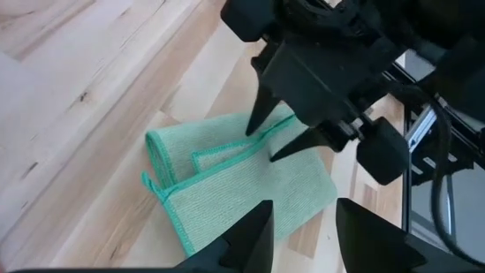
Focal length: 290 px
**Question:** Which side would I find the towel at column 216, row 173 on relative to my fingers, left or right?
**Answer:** left

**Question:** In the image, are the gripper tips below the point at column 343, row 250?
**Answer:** no

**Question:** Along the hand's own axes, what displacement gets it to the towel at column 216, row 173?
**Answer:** 2.7 inches to the left, 1.9 inches down, 6.3 inches forward

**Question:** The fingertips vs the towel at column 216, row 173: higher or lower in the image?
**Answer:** lower

